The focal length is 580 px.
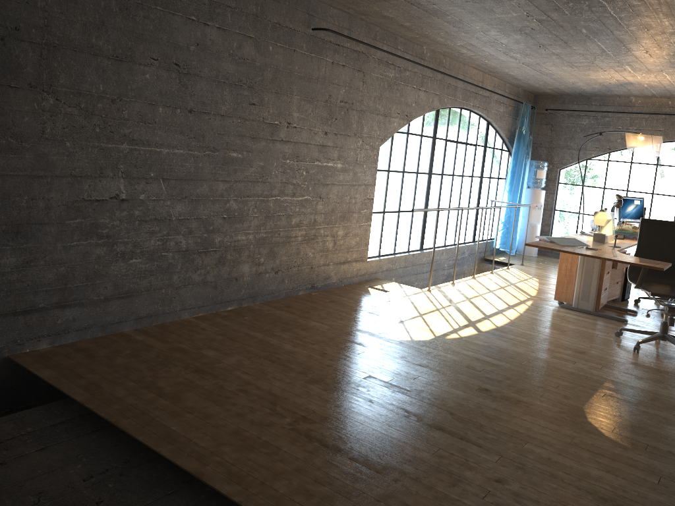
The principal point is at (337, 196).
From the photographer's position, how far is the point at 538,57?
6239mm

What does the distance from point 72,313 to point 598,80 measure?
6559 millimetres

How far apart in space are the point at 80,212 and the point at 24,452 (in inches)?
55.3

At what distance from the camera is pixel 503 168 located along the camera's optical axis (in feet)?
91.3

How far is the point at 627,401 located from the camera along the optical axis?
11.3 feet

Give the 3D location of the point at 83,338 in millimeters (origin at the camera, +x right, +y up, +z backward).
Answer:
(-1541, -864, -3527)

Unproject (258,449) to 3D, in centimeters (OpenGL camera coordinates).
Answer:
(-34, -108, -248)

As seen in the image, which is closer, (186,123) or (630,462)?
(630,462)

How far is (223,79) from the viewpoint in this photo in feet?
13.6

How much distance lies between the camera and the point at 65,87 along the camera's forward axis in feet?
10.6

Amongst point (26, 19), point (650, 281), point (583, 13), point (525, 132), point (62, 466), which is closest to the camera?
point (62, 466)

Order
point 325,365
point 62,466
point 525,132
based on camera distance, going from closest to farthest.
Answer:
point 62,466, point 325,365, point 525,132

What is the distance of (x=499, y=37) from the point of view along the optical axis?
5488 mm

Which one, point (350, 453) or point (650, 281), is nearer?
point (350, 453)

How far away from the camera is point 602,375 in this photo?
387 cm

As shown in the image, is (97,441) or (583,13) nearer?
(97,441)

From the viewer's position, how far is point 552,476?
2511 mm

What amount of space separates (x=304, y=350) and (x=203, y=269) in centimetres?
101

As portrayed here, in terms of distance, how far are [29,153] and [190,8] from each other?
4.61ft

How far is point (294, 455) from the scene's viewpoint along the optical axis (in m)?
2.46

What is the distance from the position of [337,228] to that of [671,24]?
3.19 m

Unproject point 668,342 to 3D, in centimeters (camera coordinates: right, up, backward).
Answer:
(275, -122, -484)

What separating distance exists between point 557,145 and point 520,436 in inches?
275
